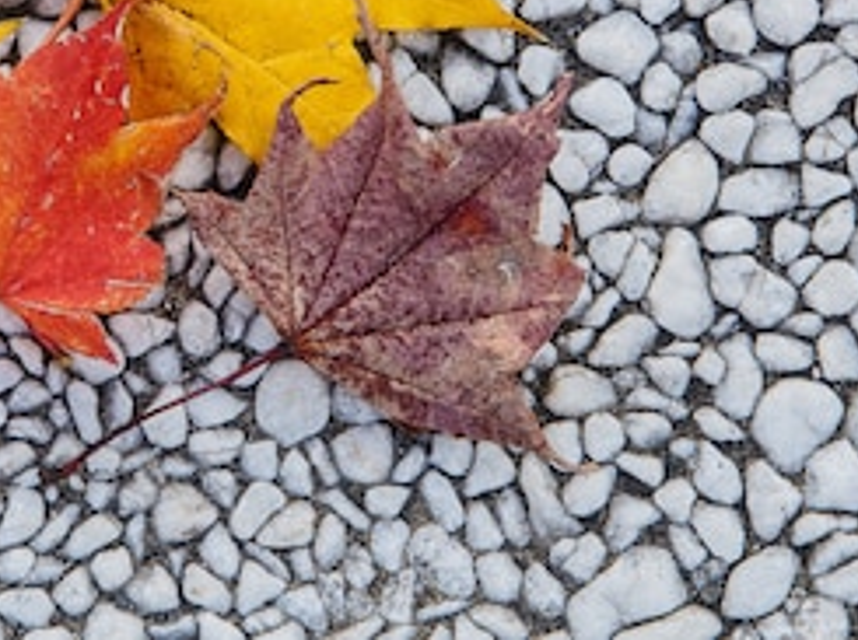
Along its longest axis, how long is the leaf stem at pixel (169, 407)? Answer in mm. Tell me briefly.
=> That's around 53 mm.
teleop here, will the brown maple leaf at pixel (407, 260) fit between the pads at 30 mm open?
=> no
